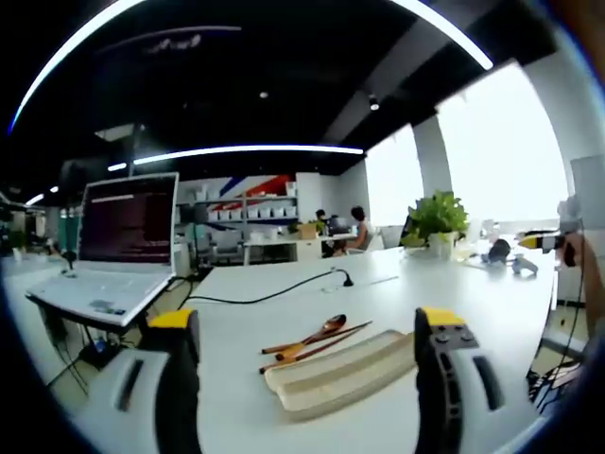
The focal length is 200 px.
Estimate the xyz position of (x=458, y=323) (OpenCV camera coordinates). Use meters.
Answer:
(0.074, 0.048, 0.066)

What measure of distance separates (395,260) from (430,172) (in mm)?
2445

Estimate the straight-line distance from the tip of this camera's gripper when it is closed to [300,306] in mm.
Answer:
399

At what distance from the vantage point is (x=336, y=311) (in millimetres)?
440

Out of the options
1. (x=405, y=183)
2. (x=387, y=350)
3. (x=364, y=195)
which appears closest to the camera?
(x=387, y=350)

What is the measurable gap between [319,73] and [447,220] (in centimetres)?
239.8

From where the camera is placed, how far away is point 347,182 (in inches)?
213.09

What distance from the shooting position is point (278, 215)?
5.13 m

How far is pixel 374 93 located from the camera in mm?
2241

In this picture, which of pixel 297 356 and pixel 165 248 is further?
pixel 165 248

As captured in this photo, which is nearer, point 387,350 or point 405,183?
point 387,350

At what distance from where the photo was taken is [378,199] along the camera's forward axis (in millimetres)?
4160

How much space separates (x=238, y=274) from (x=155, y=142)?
3.91 metres

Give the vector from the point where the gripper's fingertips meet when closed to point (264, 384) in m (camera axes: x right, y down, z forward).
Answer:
(-0.056, 0.163, 0.071)

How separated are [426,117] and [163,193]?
11.517ft

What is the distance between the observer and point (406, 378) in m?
0.17

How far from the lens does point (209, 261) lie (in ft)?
12.25

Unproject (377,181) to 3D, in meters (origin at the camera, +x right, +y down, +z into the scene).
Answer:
(1.559, -0.975, 4.163)

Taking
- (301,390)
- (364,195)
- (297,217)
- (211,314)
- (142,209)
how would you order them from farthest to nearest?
(297,217), (364,195), (211,314), (142,209), (301,390)

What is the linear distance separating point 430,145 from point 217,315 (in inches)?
133.14

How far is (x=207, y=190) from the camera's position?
4.83 metres

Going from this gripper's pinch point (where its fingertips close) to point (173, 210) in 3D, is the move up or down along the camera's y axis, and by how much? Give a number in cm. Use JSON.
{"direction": "up", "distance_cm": 8.3}

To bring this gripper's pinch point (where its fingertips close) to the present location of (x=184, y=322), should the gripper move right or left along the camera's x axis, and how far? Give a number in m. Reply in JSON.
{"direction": "left", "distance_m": 0.063}

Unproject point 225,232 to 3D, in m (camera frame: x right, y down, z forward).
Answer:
(-2.123, 0.192, 4.778)

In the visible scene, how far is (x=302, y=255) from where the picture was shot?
9.975 ft

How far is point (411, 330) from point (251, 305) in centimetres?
40.3

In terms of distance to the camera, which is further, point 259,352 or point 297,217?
point 297,217
